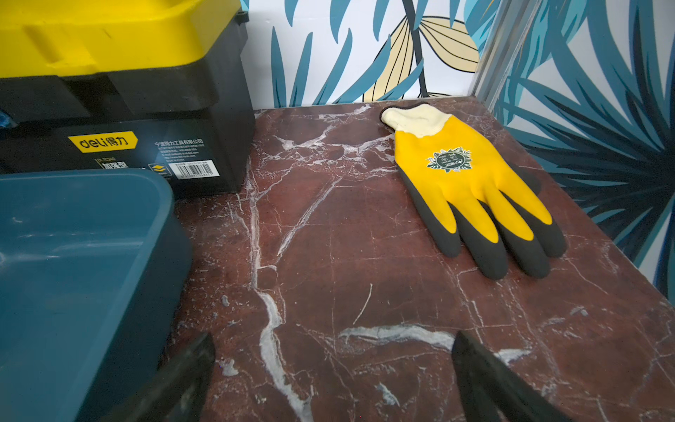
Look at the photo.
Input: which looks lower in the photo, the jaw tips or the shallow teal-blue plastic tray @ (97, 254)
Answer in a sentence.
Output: In the photo, the jaw tips appear lower than the shallow teal-blue plastic tray @ (97, 254).
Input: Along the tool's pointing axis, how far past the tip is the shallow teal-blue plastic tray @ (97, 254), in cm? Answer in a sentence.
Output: Depth-wise, along the approach, the shallow teal-blue plastic tray @ (97, 254) lies in front of the fingers by 11.2cm.
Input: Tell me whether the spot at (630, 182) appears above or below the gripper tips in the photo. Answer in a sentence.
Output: In the photo, the spot at (630, 182) is above the gripper tips.
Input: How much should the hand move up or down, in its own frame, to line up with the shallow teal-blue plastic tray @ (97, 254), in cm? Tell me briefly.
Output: It's 4.4cm down.
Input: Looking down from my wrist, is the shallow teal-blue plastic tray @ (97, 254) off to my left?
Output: Yes.
